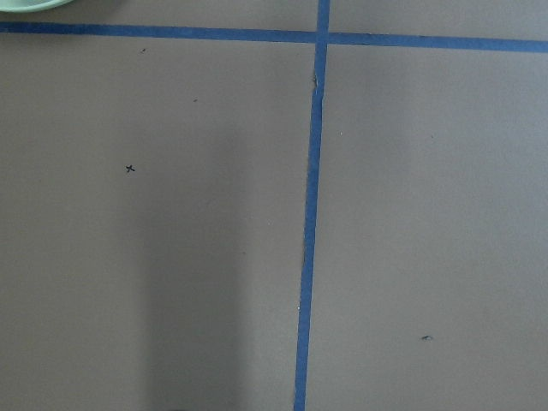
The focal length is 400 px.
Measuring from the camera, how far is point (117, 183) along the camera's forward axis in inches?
14.28

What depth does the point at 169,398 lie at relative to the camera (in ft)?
1.202

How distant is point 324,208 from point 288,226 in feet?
0.119

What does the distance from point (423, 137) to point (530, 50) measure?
0.393ft

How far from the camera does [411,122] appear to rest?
35.2 centimetres

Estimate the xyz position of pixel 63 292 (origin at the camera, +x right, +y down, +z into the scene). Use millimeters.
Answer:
(-196, 82, 367)

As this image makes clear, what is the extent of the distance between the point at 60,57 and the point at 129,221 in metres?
0.162

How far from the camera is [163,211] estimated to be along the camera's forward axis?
362mm

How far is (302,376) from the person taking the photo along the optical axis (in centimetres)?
36.2

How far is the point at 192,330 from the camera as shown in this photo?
364mm

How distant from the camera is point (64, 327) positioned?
14.48 inches

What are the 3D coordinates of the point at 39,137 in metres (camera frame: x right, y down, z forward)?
(-0.216, -0.061, 0.363)

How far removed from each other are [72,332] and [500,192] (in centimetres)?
41.0

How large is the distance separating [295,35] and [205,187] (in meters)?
0.158

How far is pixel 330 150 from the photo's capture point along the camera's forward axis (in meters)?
0.355

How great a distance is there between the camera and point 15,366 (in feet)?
1.214

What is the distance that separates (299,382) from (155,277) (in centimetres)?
16.3

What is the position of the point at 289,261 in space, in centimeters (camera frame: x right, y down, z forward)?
(1.3, 5.2, 35.9)
